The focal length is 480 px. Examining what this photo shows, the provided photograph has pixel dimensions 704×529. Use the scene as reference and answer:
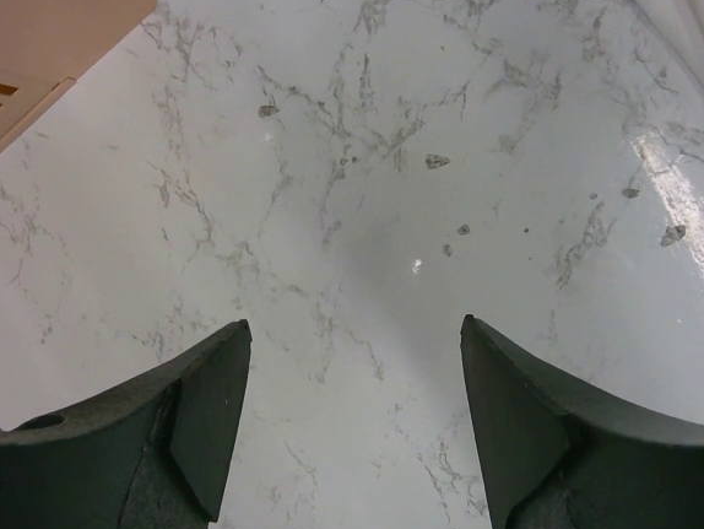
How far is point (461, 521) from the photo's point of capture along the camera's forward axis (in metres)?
0.243

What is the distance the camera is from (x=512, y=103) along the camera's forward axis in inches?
8.14

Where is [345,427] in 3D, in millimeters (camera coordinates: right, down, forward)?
(-3, 86, 251)

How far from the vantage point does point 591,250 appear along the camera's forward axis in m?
0.207

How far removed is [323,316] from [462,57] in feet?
0.449

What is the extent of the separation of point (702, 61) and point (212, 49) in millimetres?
214

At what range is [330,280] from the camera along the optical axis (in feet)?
0.788

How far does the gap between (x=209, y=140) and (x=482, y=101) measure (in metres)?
0.135

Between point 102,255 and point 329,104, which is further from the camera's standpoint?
point 102,255

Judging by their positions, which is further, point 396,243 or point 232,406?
point 396,243

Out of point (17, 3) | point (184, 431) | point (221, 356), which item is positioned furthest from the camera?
point (17, 3)

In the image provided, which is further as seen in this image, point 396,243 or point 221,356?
point 396,243

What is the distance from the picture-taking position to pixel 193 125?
0.246 metres

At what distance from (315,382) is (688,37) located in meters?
0.223

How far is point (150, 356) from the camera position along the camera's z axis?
0.275 m

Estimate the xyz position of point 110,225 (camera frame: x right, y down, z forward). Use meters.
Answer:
(-0.134, -0.022, 0.268)

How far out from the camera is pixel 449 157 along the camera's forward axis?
217 millimetres

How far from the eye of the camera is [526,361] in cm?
10.5

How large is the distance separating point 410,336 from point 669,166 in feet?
0.437

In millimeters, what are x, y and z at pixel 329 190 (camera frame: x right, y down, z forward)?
(-11, -36, 233)

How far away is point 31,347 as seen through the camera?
0.975ft

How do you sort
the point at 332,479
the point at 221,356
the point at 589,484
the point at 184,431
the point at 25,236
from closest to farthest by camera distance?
1. the point at 589,484
2. the point at 184,431
3. the point at 221,356
4. the point at 332,479
5. the point at 25,236

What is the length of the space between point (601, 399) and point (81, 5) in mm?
253
